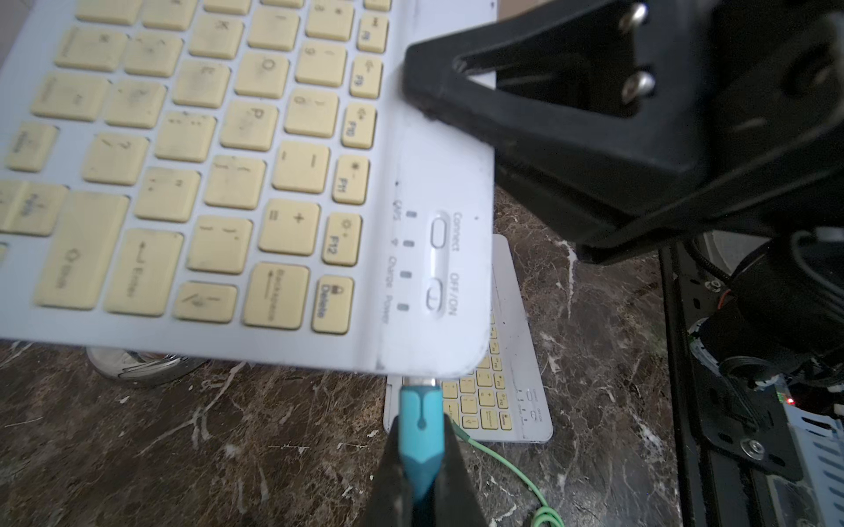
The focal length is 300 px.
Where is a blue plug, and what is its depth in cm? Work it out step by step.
Position in the image: (421, 411)
Edges: (398, 445), (443, 443)
Apparent span = √((443 - 398)² + (445 - 443)²) = 45 px
Physical span ≈ 1.1 cm
Distance = focal length · physical span / apparent span = 300 · 1.1 / 45 = 7.3 cm
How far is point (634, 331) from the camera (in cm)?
32.8
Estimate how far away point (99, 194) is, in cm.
8.0
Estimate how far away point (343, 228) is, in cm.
8.1
